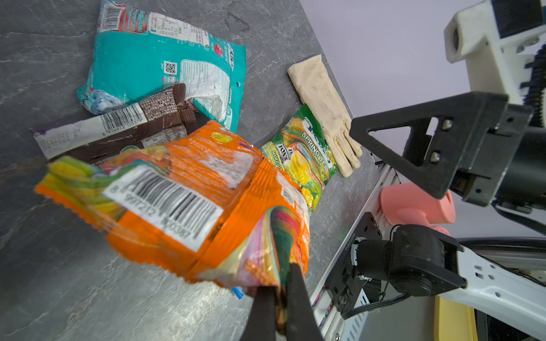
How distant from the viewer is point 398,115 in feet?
0.468

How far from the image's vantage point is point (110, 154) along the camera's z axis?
6.29 inches

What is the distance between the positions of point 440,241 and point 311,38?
0.463 metres

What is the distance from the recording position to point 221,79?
213 mm

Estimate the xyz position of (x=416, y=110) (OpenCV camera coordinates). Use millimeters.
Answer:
(99, -38, 136)

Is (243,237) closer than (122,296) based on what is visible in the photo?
Yes

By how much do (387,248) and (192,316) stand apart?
0.979ft

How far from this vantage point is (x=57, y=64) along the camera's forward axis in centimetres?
17.9

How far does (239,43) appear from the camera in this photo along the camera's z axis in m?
0.317

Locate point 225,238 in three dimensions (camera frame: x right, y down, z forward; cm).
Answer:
(-1.9, 2.4, 7.1)

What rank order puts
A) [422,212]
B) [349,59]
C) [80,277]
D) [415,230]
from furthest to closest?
[349,59], [422,212], [415,230], [80,277]

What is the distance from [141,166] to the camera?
0.079 m

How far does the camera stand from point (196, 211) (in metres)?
0.072

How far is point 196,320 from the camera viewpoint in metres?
0.199

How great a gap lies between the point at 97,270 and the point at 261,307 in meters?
0.182

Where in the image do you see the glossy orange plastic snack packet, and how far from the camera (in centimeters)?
(189, 207), 7.2 centimeters

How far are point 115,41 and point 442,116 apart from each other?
0.282 metres

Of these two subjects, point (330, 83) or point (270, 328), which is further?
point (330, 83)
